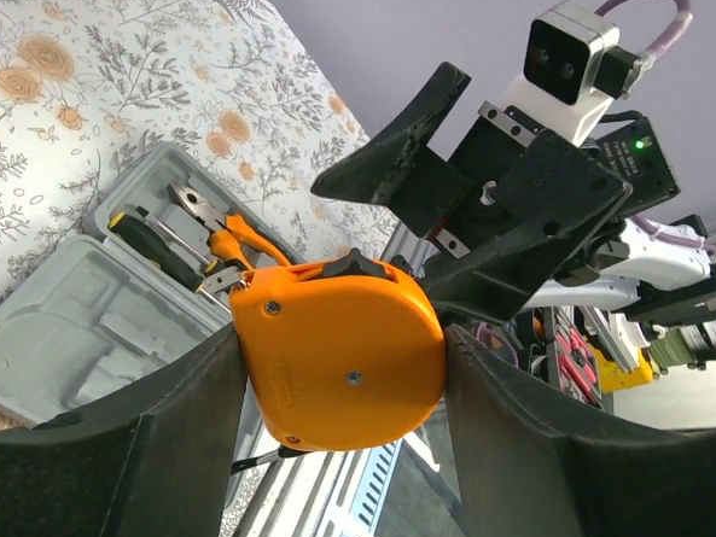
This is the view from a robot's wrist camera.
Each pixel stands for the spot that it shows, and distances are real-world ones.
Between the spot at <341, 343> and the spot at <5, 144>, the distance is 13 inches.
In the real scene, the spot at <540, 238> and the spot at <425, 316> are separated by 5 inches, point to point.
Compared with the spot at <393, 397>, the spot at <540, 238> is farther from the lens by 4 inches.
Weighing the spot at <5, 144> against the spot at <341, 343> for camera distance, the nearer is the spot at <341, 343>.
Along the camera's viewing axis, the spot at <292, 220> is 21 inches out.
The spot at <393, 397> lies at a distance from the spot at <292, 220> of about 16 inches.
